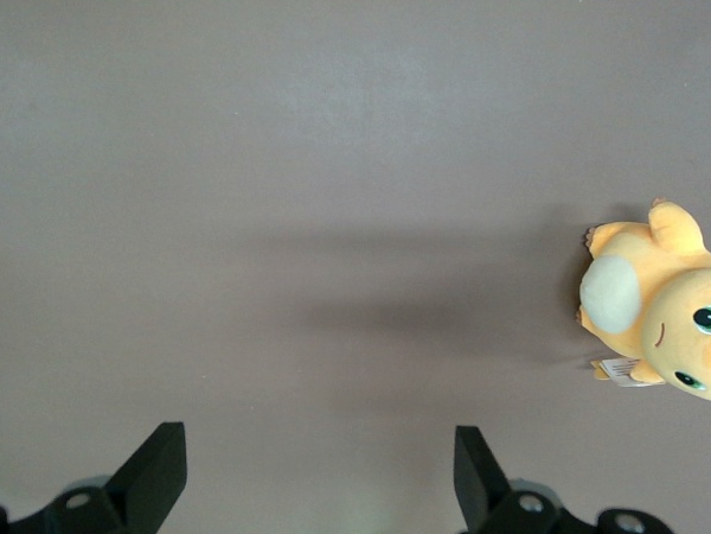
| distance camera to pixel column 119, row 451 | 28.2in |
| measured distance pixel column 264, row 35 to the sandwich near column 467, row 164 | Can't see any sandwich |
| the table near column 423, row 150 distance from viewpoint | 21.1in |
